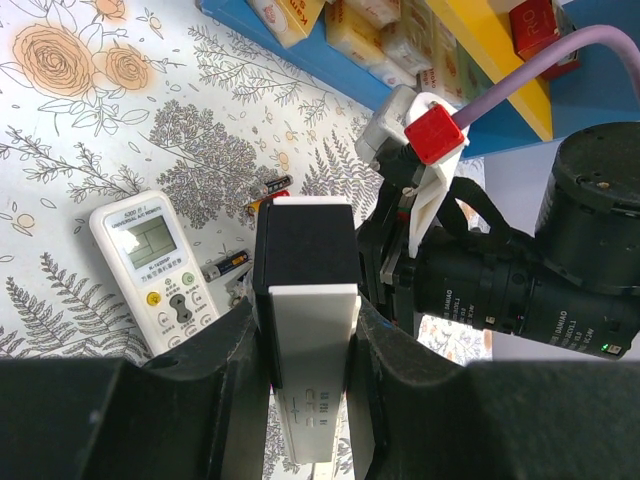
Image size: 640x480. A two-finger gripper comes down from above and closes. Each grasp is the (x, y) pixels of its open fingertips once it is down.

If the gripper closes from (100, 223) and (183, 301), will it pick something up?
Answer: No

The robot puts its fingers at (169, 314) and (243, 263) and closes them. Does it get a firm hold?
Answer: No

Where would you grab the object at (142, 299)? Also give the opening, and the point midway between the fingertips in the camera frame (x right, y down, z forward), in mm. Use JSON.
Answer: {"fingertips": [[86, 288], [192, 246]], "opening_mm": 72, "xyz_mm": [-103, 13, 242]}

